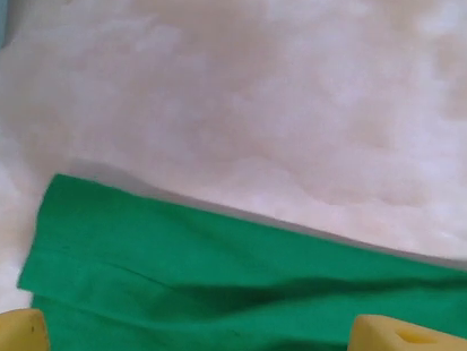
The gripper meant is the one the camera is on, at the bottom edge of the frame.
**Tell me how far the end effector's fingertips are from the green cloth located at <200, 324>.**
My estimate: 9.5 cm.

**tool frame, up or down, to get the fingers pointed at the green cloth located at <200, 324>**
Move down.

